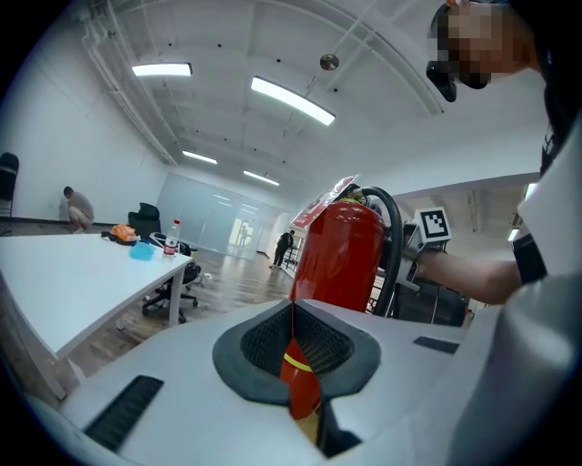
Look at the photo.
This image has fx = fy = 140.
1. Let me know the depth of the spot at <362, 116>. (in centimeters) No need to be exact.
201 centimetres.
2. Say which is nearer to the lens: the spot at <278, 223> or the extinguisher seen at <338, 255>.
The extinguisher seen at <338, 255>.
3. At what distance from the camera does the spot at <252, 254> appear (centimeters)? No need to be exact.
520 centimetres.
4. Looking at this photo, would you say the spot at <271, 329> is nearer to the camera than the spot at <255, 146>?
Yes.
5. From this vantage point, how far off is the spot at <206, 124> (centimeters)? No need to be exact.
305 centimetres.
6. How far into the scene is the spot at <274, 139>, counting from the camera (centimeters)? No need to be exact.
349 centimetres.
7. Distance from the spot at <206, 124> to the extinguisher seen at <338, 255> (centimeters)? No need to be exact.
505 centimetres.
